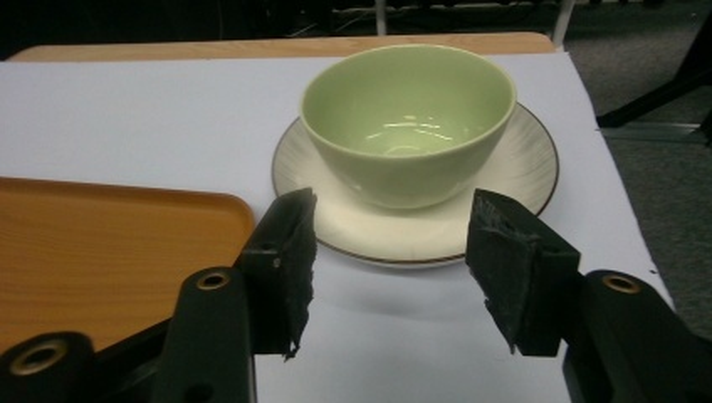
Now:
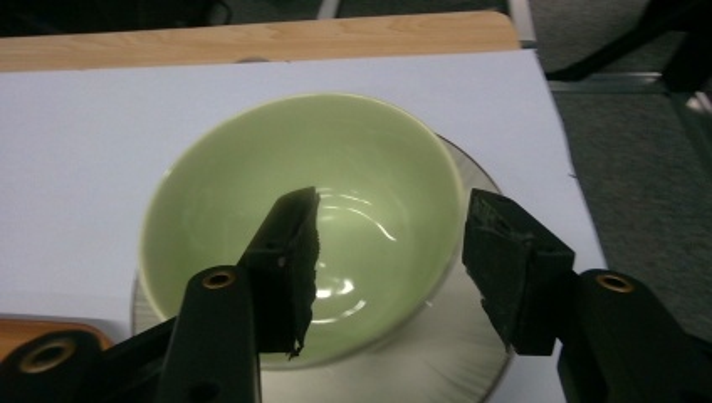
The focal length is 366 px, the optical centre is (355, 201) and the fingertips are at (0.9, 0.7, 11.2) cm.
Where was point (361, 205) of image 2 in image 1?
[435, 131]
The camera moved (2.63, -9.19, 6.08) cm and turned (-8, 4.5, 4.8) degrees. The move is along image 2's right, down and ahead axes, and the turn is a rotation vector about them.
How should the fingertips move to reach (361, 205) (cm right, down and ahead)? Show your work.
Same point in image 1: (435, 131)
Lens distortion: small
Corrected for the turn = (435, 131) rotated by (8, -4.5, -4.8) degrees = (399, 72)
Parallax in y = 72 − 205 = -133 px
Pixels from centre = 72 − 201 = -129 px
Depth = (focal length × move down − pixels from centre × move ahead) ÷ parallax = (366 × (-9.19) − (-129) × 6.08) ÷ (-133) = (-3363.54 − (-784.32)) ÷ (-133) = -2579.22 ÷ (-133) = 19.4 cm
Right of the camera = (x − centre x) × depth ÷ focal length = (361 − 355) × 19.4 ÷ 366 = 0.3 cm
Down from the camera = (y − centre y) × depth ÷ focal length = (205 − 201) × 19.4 ÷ 366 = 0.2 cm
From the fingertips = (right, down, depth) − fingertips = (0.3, 0.2, 19.4) − (0.9, 0.7, 11.2) = (-0.6, -0.5, 8.2) cm
Between the fingers? no
